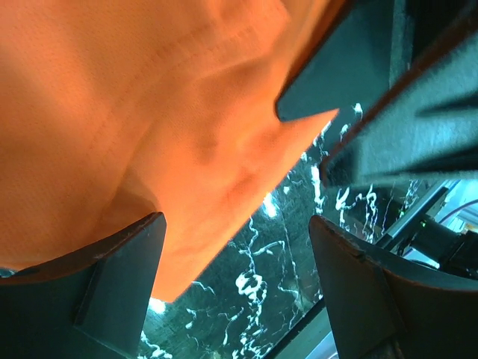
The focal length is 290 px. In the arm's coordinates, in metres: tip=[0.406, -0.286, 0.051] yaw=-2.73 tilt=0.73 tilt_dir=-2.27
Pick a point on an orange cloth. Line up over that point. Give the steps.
Orange cloth: pixel (149, 112)
Spot straight below the gripper: (210, 198)
Gap right in the image ≈ -0.027 m
Gap up in the image ≈ 0.054 m
Image right, in the arm's axes = (cos(yaw), sin(yaw)) = (cos(-2.73), sin(-2.73)) = (-0.916, -0.400)
Image up, in the arm's axes = (-sin(yaw), cos(yaw)) = (0.400, -0.916)
Move = gap right × image right + gap up × image up = -0.027 × (-0.916, -0.400) + 0.054 × (0.400, -0.916) = (0.046, -0.039) m
Goal = tip + move = (0.406, -0.286) + (0.046, -0.039) = (0.452, -0.325) m
Length of the move = √(0.046² + (-0.039)²) = 0.060 m
Lined up already (within 0.02 m)? 0.060 ≥ 0.02, so no
